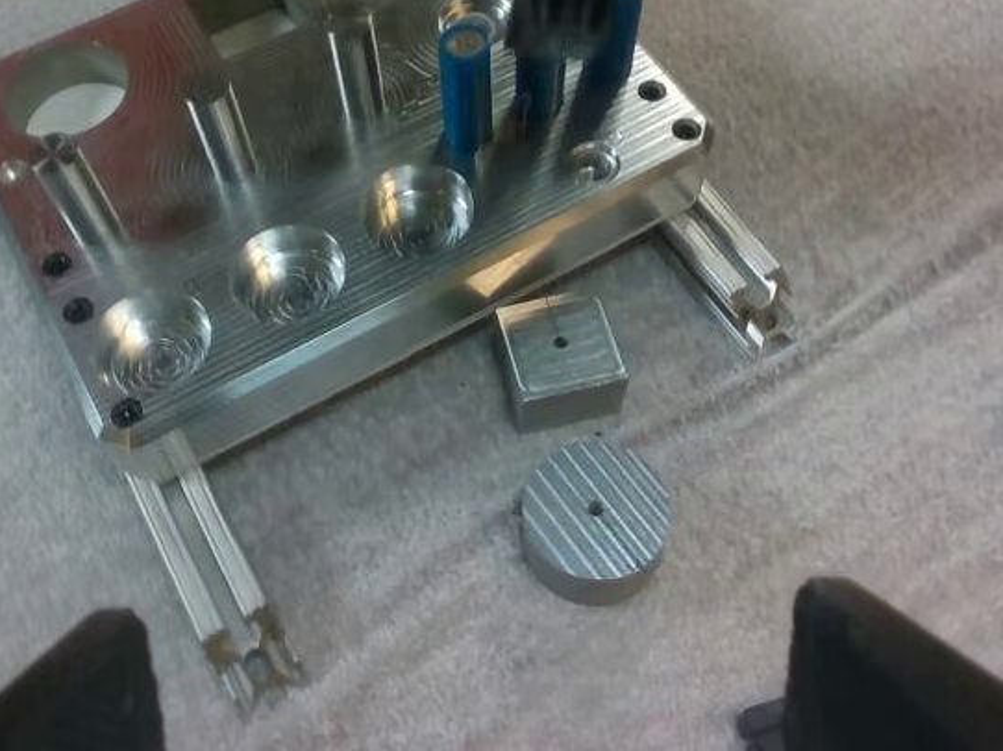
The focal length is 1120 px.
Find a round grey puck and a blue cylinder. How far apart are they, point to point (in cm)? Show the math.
Round grey puck: at (593, 502), depth ≈ 37.7 cm
Blue cylinder: at (467, 49), depth ≈ 38.2 cm
Offset in the image plane ≈ 15.9 cm
Depth offset = 38.2 - 37.7 = 0.5 cm
Distance = sqrt(offset in the image plane^2 + depth offset^2) = sqrt(15.9^2 + 0.5^2) = 15.9 cm
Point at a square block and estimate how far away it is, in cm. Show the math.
Position in the image: (565, 367)
Edge pixels: (549, 296), (575, 421)
Span in the image = sqrt((575 - 549)^2 + (421 - 296)^2) = 128 px
Actual span ≈ 4.7 cm
Distance = focal length * actual span / span in the image = 1120 * 4.7 / 128 = 41.1 cm
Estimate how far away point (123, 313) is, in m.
0.39
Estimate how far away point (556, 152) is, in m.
0.41
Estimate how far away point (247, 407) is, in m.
0.39
